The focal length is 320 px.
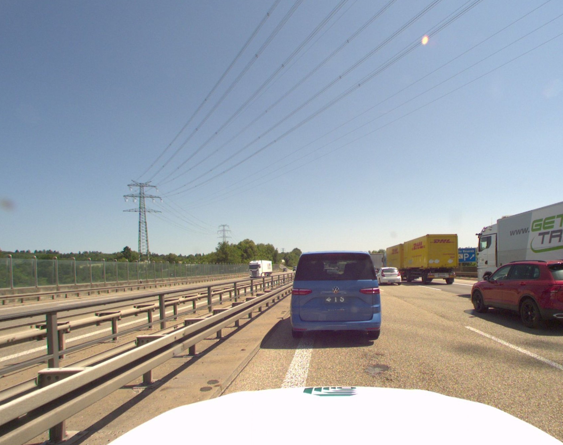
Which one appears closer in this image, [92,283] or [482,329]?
[482,329]

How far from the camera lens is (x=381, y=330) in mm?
6904

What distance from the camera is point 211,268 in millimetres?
68231

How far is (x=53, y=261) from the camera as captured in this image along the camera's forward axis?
3103 cm

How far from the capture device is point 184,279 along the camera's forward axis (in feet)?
181

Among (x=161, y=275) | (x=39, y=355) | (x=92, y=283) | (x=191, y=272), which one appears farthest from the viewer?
(x=191, y=272)

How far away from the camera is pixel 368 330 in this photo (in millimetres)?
5977

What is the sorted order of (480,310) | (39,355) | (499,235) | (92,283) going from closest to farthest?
(39,355), (480,310), (499,235), (92,283)

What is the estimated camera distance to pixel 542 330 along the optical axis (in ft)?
20.9

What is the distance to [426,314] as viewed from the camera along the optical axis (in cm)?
919

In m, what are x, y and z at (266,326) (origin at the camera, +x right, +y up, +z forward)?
(-0.32, -2.49, 7.72)

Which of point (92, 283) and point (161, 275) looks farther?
point (161, 275)

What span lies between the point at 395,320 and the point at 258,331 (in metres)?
3.86

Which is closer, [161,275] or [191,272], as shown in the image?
[161,275]

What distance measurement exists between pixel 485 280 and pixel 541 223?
4.22 metres

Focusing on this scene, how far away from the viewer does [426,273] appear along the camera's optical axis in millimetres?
24697

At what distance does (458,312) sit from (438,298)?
4.66m

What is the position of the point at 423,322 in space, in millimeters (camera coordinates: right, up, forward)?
(3819, -2630, 8008)

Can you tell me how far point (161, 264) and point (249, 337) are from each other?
45168 millimetres

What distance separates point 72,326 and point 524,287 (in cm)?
957

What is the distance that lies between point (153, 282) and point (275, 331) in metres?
42.4

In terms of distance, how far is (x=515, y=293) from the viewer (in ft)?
24.3

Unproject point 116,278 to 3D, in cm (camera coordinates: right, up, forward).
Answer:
(-1814, -637, 3873)
